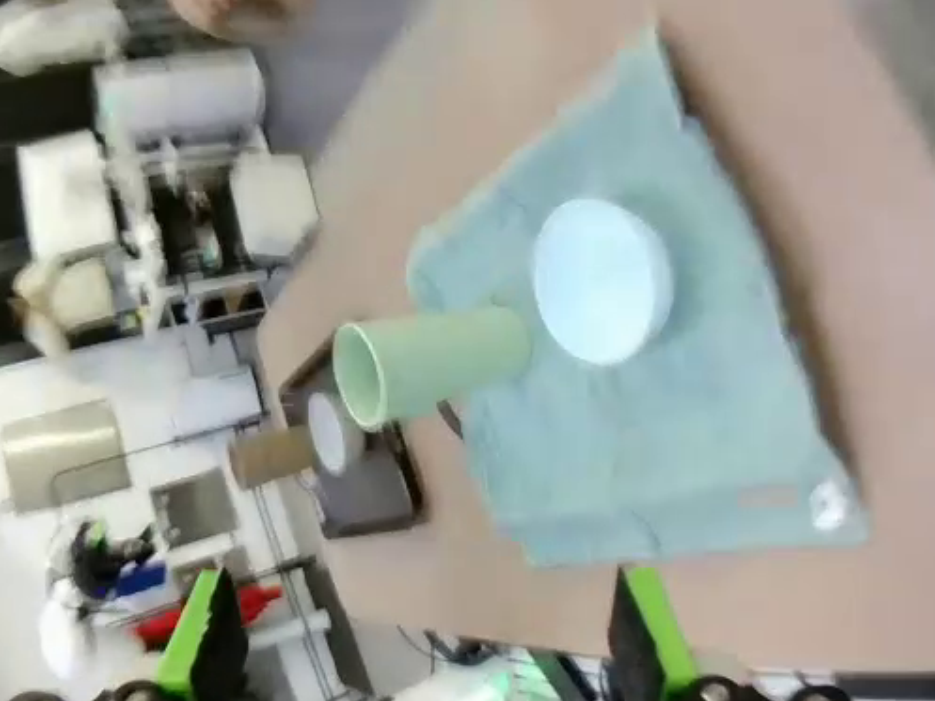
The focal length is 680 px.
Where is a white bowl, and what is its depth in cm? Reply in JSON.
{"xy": [601, 264], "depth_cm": 44.9}
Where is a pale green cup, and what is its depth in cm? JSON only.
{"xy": [396, 367], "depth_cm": 52.4}
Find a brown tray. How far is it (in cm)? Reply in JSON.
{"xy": [375, 498], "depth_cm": 99.2}
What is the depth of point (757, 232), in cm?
37.7
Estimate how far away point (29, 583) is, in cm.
424.1
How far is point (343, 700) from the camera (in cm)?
477.1
